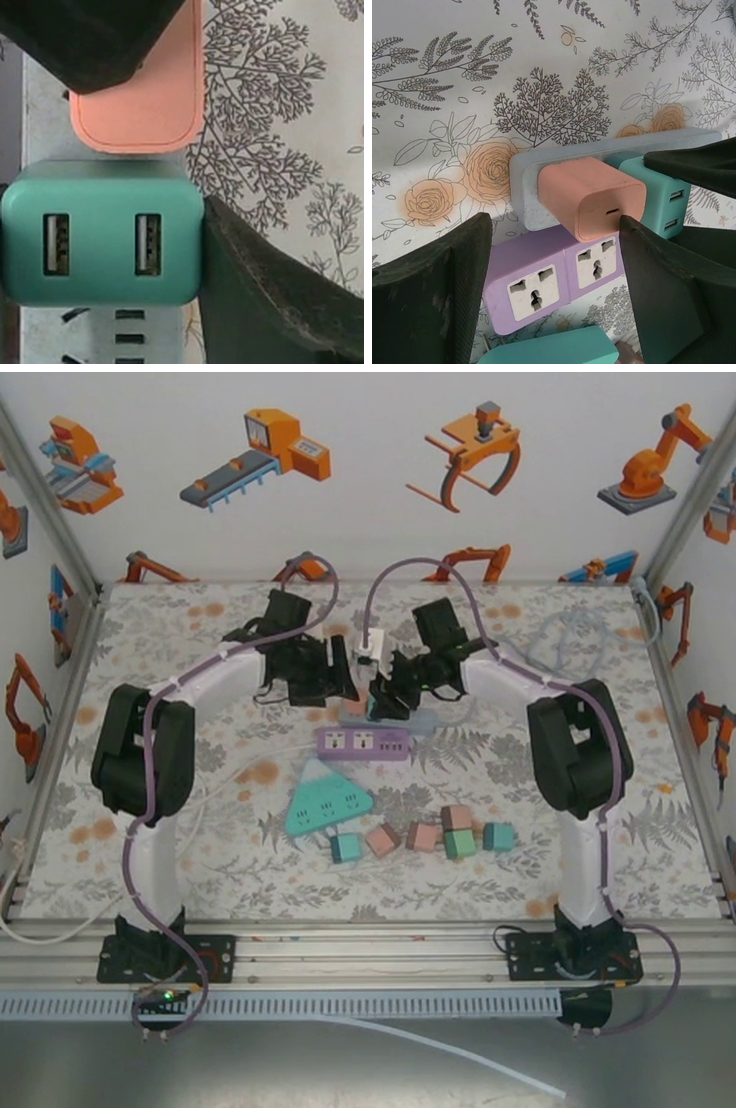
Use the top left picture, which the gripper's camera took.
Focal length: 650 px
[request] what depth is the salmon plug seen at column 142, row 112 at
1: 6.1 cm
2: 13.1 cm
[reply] 2
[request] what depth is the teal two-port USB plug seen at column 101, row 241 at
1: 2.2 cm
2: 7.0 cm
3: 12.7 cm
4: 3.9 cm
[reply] 3
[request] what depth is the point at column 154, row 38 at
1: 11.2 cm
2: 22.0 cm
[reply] 1
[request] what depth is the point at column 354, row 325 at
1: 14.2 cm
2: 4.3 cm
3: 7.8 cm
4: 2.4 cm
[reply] 3
